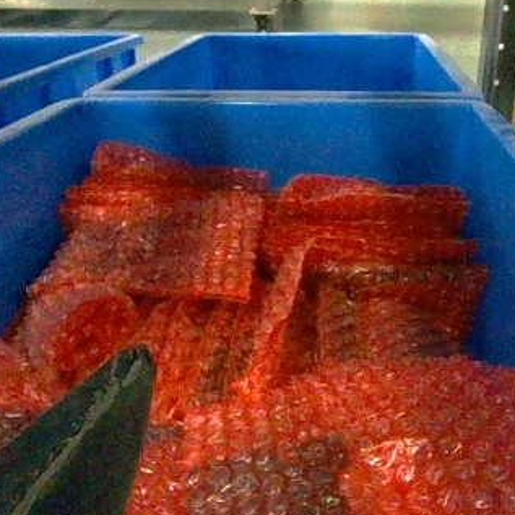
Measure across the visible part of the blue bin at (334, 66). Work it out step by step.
Physical span ≈ 34.9 cm
Endpoints: (135, 66), (457, 66)
Apparent span = 457 - 135 = 322 px
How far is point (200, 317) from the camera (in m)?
0.380
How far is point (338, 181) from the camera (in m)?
0.472
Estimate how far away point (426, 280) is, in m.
0.451
